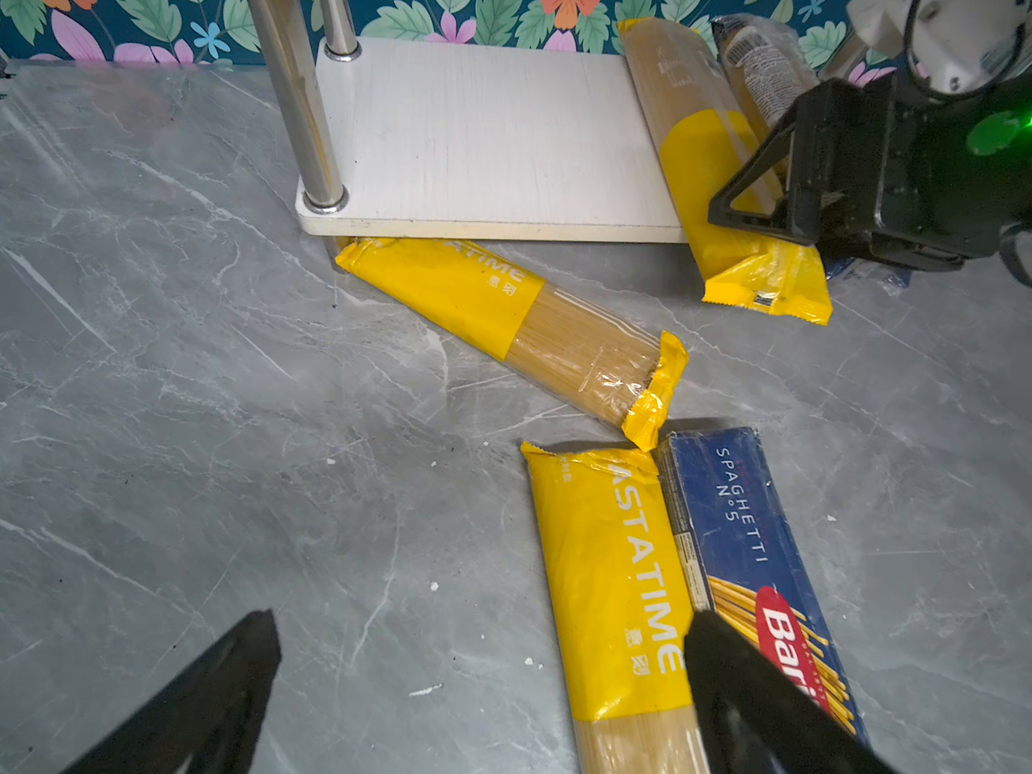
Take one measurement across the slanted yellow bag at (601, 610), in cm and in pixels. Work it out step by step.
Actual size ~ 8.0 cm
Endpoints: (555, 619), (688, 594)
Size in pixels = sqrt((688 - 555)**2 + (619 - 594)**2) = 135 px
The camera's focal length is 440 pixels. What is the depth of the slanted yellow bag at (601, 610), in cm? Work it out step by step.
Distance = focal length * actual size / size in pixels = 440 * 8.0 / 135 = 26.1 cm
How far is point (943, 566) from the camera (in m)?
0.309
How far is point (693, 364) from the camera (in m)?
0.358
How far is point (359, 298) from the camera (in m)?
0.353
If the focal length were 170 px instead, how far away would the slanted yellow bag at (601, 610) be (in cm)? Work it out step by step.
Distance = focal length * actual size / size in pixels = 170 * 8.0 / 135 = 10.1 cm
